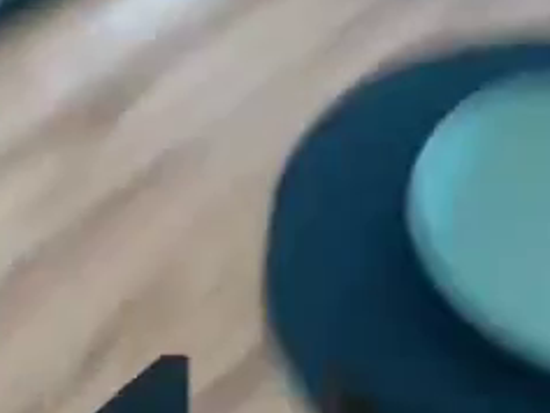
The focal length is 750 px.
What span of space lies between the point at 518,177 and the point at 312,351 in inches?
6.60

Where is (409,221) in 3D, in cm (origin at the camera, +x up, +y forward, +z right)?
(-0.9, 41.1, 7.1)

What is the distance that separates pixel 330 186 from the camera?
458 millimetres

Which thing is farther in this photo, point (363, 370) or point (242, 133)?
point (242, 133)

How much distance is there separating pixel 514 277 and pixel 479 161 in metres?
0.082

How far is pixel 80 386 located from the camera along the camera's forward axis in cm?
36.4

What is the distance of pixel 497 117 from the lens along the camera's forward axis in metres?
0.468

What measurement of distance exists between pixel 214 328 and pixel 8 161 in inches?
7.25

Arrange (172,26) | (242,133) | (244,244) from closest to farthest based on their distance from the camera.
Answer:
(244,244) → (242,133) → (172,26)

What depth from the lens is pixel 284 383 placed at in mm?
370

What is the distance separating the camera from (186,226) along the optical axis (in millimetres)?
436

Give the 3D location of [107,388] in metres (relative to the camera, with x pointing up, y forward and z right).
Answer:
(-0.091, 0.364, -0.084)

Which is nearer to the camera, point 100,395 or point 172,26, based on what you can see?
point 100,395

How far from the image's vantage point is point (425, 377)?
372mm

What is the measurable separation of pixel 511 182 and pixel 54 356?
275mm

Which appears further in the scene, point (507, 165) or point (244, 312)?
point (507, 165)

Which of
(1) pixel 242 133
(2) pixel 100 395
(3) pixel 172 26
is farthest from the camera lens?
(3) pixel 172 26

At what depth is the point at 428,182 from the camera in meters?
0.425

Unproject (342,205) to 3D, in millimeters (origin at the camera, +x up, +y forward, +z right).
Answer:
(0, 447, 38)

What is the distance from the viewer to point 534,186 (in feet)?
1.473

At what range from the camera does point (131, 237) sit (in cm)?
42.9

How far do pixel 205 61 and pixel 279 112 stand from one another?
7.4cm

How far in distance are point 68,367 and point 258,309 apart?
4.09 inches
